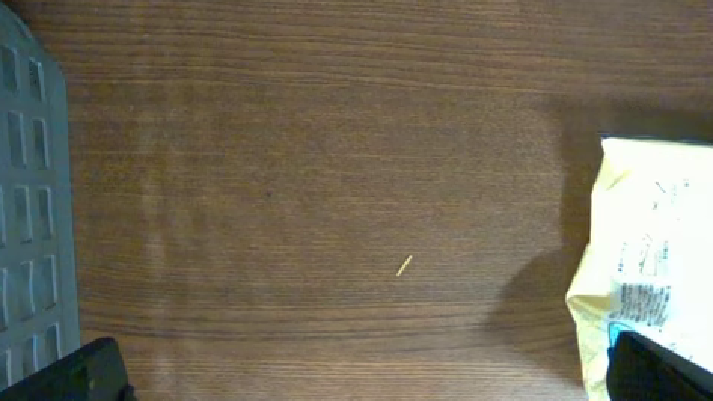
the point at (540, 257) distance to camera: 318 mm
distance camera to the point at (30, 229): 252 mm
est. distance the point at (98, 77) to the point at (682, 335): 394 mm
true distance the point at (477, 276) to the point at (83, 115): 273 mm
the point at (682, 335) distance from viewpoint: 286 mm
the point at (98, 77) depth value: 314 mm
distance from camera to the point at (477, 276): 318 mm
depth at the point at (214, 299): 317 mm
